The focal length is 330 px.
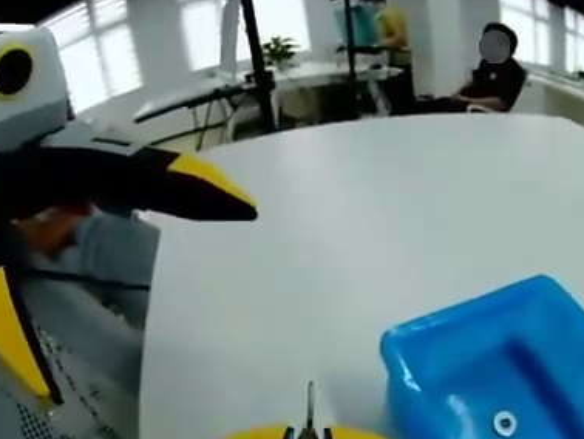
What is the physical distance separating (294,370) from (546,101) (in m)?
3.188

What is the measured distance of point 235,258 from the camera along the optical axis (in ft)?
0.984

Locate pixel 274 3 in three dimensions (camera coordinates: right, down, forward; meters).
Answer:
(-0.238, -2.651, 3.336)

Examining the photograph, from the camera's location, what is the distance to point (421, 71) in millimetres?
3803

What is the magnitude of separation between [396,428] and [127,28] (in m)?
4.340

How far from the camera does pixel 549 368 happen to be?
0.454 feet

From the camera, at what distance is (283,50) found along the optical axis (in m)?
2.688

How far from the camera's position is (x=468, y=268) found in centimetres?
24.6

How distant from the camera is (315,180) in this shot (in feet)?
1.424

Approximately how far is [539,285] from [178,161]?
209 millimetres

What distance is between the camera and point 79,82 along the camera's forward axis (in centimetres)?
319.3

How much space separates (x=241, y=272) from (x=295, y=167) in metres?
0.245

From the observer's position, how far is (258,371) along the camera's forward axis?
190 millimetres

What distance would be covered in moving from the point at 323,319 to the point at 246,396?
0.258ft

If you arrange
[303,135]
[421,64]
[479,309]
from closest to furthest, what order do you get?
[479,309]
[303,135]
[421,64]

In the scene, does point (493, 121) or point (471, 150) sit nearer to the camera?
point (471, 150)

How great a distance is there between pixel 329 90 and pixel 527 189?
2.328 meters

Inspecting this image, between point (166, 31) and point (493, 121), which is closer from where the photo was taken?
point (493, 121)

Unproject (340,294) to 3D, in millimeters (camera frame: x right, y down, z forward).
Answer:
(37, 57, 242)

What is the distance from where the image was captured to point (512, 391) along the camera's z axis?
140 millimetres

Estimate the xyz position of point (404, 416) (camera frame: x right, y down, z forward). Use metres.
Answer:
(0.057, 0.099, 0.136)

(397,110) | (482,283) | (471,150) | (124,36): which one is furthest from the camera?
(124,36)

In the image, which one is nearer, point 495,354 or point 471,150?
point 495,354
